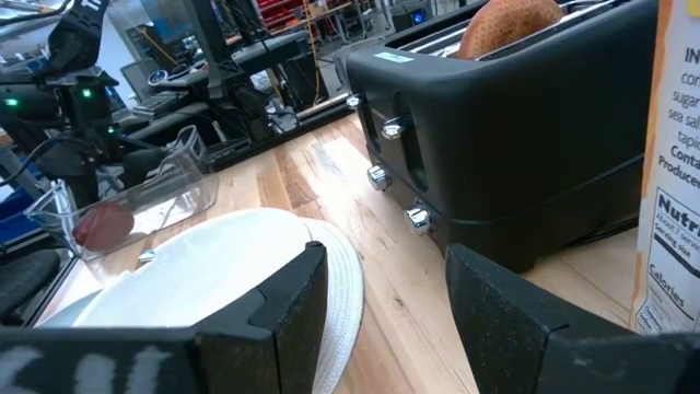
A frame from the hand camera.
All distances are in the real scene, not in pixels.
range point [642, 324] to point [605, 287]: 0.127 metres
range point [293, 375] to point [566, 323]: 0.052 metres
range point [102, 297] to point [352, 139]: 0.475 metres
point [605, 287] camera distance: 0.246 metres
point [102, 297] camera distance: 0.278 metres
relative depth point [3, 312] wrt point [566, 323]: 1.275 metres
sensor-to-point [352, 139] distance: 0.666 metres
